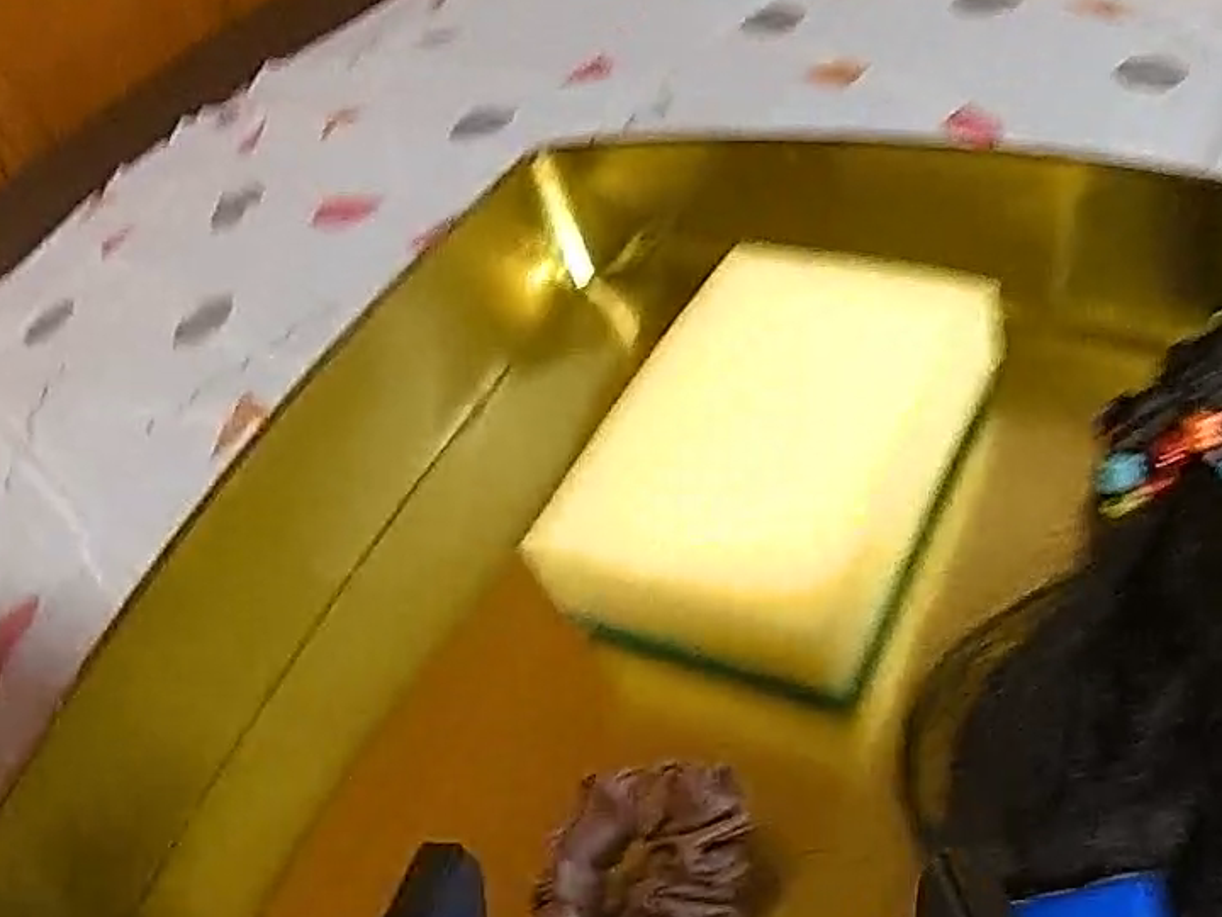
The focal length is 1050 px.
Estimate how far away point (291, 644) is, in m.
0.25
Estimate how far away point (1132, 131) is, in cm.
31.9
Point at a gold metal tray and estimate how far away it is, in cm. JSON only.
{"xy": [341, 668], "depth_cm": 25.1}
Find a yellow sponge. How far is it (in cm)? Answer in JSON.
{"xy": [747, 506], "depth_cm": 20.3}
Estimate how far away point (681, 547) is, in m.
0.20
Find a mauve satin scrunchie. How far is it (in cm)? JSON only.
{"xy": [642, 882], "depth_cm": 17.8}
